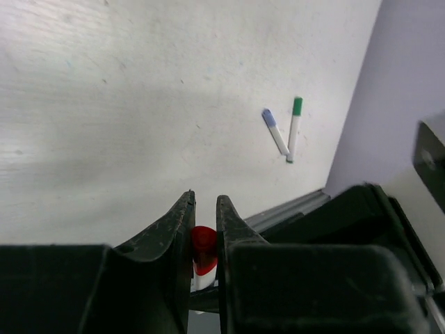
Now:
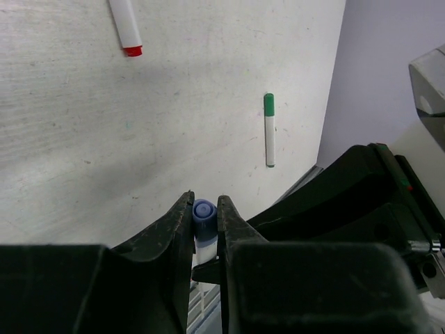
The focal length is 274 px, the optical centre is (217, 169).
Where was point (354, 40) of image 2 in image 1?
[370, 85]
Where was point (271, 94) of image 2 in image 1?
[301, 99]
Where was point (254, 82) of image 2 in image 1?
[290, 83]
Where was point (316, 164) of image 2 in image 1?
[324, 189]
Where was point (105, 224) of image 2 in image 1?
[177, 135]
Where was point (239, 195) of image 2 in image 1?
[262, 174]
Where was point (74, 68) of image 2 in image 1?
[194, 16]
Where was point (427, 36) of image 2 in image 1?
[430, 89]
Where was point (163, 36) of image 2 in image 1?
[243, 20]
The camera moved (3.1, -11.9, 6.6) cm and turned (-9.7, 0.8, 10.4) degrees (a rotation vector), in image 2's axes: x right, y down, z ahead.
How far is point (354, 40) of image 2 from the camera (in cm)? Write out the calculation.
In image 1: (370, 85)
Lens distortion: small
Without the rotation = (370, 85) rotated by (9.7, -0.8, -10.4) degrees = (354, 3)
Parallax in y = 3 − 40 = -37 px
Pixels from centre = 3 − 169 = -166 px
Depth = (focal length × move down − pixels from centre × move ahead) ÷ parallax = (274 × (-11.9) − (-166) × 6.6) ÷ (-37) = (-3260.6 − (-1095.6)) ÷ (-37) = -2165 ÷ (-37) = 58.5 cm
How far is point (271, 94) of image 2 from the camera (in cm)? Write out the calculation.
In image 1: (301, 99)
Lens distortion: small
Without the rotation = (301, 99) rotated by (9.7, -0.8, -10.4) degrees = (283, 32)
Parallax in y = 32 − 94 = -62 px
Pixels from centre = 32 − 169 = -137 px
Depth = (focal length × move down − pixels from centre × move ahead) ÷ parallax = (274 × (-11.9) − (-137) × 6.6) ÷ (-62) = (-3260.6 − (-904.2)) ÷ (-62) = -2356.4 ÷ (-62) = 38.0 cm
